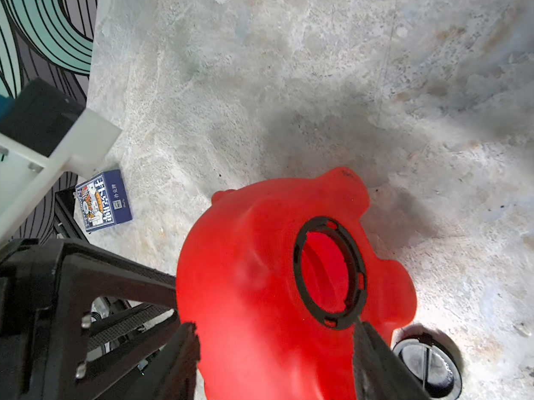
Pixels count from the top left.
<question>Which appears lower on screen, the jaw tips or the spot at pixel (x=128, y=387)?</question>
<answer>the spot at pixel (x=128, y=387)</answer>
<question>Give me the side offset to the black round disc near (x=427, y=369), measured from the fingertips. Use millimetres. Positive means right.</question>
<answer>90</answer>
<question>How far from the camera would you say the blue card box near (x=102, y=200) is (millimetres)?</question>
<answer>346</answer>
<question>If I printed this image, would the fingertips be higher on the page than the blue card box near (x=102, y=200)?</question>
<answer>no</answer>
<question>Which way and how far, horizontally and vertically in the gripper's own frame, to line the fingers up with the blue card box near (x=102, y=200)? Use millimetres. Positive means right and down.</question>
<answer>(-202, 93)</answer>
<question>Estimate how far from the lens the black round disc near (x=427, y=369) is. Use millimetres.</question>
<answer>164</answer>
